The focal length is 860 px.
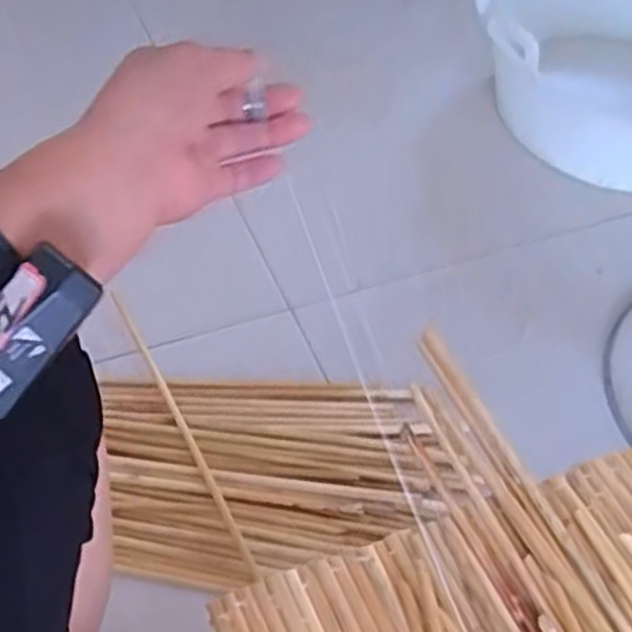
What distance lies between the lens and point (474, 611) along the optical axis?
471 mm

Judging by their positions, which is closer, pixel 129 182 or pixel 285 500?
pixel 129 182

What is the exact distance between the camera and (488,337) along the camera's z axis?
3.462 feet

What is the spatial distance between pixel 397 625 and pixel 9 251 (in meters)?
0.286

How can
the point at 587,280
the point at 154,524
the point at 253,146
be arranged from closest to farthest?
the point at 253,146
the point at 154,524
the point at 587,280

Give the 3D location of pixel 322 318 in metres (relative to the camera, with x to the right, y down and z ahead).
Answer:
(0.004, 0.005, 1.039)

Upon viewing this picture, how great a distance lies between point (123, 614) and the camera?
83.5cm

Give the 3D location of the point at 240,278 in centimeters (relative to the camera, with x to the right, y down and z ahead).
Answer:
(-9.0, -4.1, 98.9)

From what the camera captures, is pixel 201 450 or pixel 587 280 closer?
pixel 201 450

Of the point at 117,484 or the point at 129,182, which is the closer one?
the point at 129,182

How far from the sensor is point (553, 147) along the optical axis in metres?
1.229

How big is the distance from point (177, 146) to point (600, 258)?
33.36 inches

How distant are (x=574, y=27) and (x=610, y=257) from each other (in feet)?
1.166

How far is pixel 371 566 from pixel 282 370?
57.6 centimetres

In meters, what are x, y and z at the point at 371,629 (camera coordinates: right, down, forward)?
(0.030, 0.173, 0.463)

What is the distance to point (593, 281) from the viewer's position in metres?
1.121

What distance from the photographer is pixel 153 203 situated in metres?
0.404

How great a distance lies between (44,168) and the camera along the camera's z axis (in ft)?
1.202

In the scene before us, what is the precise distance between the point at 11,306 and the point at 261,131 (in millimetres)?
209

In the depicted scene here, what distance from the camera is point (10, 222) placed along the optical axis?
0.352 metres

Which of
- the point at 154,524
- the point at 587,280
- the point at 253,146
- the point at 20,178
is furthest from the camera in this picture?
the point at 587,280

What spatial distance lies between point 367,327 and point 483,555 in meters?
0.580

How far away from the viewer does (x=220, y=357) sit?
102.5 cm
